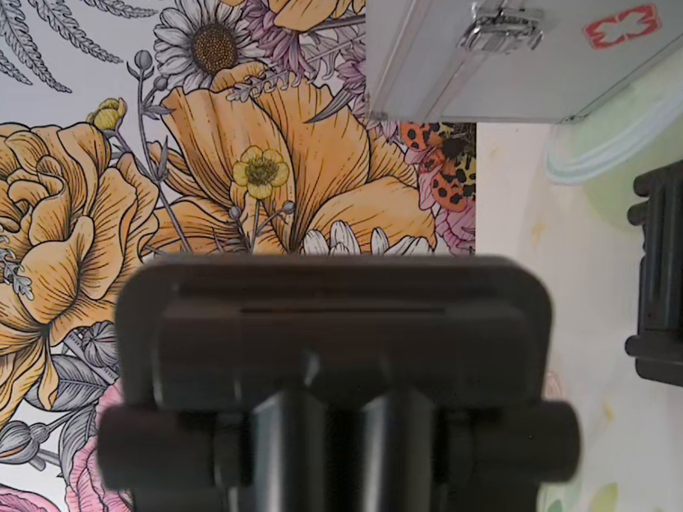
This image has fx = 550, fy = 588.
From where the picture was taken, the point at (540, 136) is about 497 mm away.
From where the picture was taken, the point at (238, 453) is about 71 mm away.
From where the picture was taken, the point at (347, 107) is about 706 mm away.
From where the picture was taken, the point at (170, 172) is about 673 mm away.
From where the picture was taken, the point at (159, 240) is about 665 mm away.
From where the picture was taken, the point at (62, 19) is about 670 mm away.
